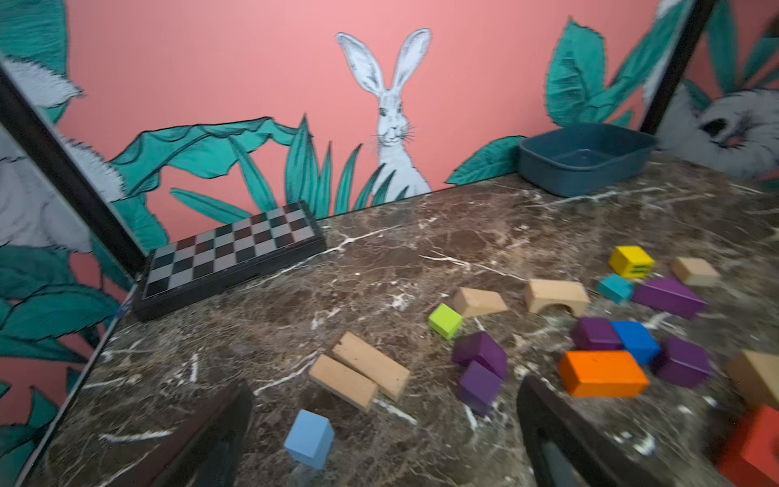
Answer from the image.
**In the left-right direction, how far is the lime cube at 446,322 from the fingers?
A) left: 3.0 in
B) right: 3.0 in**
B) right: 3.0 in

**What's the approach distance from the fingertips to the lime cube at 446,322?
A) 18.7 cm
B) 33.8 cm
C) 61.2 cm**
A) 18.7 cm

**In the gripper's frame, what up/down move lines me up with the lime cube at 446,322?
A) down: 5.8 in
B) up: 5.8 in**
A) down: 5.8 in

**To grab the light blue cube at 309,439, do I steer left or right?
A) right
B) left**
B) left

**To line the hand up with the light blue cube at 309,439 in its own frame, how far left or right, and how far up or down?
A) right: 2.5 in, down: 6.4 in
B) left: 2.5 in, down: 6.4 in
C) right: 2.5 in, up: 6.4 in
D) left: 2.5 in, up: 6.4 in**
B) left: 2.5 in, down: 6.4 in

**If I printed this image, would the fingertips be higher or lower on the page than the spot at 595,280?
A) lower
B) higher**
A) lower

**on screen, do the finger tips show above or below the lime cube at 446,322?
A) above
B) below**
B) below

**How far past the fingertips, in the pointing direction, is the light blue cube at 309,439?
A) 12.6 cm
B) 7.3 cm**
B) 7.3 cm

